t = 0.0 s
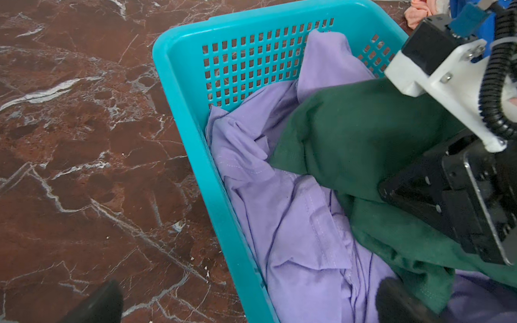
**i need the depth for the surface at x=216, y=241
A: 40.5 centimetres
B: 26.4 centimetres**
B

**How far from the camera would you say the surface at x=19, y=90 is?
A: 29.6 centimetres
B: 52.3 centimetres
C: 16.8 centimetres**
A

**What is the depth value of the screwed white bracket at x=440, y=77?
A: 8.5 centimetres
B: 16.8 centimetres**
B

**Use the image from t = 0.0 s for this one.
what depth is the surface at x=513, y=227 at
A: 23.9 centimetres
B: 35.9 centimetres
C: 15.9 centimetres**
C

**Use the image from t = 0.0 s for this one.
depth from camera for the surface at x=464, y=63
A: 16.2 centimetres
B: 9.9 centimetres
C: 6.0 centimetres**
A

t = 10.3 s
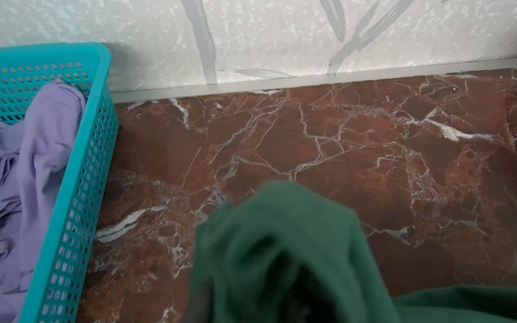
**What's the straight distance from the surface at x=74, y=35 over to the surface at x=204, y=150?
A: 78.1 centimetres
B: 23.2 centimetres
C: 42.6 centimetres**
B

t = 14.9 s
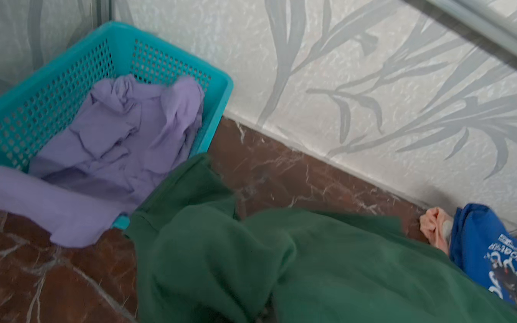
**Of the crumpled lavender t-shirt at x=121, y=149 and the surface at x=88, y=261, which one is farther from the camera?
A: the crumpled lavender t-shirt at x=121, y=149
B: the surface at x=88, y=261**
A

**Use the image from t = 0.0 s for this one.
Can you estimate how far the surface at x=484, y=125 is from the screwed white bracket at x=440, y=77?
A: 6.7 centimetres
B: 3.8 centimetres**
B

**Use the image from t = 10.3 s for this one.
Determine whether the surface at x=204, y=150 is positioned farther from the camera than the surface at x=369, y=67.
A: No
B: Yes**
A

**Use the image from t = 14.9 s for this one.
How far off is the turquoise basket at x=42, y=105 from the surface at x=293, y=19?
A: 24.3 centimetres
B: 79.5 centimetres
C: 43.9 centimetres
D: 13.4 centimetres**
C

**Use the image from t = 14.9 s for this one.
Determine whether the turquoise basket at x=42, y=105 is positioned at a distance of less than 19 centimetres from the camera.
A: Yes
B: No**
B

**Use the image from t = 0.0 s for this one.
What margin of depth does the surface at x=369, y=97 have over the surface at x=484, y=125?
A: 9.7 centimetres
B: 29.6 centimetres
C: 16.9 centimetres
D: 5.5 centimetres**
A

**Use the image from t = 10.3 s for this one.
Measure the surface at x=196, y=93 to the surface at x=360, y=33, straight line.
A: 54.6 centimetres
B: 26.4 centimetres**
B

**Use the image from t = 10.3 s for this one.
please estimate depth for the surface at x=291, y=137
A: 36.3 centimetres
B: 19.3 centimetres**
A

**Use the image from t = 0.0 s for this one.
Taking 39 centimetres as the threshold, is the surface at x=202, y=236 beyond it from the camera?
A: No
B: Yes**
A

